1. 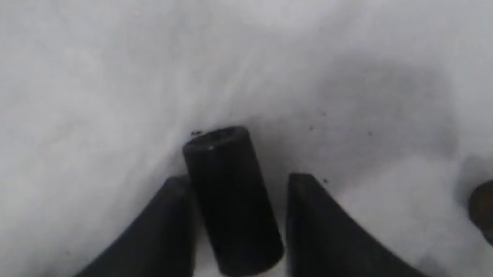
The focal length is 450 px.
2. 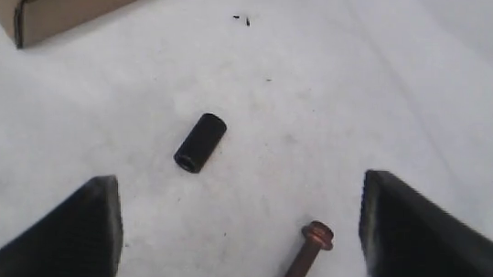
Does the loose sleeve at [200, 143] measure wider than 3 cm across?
no

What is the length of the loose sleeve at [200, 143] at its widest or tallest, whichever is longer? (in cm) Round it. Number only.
4

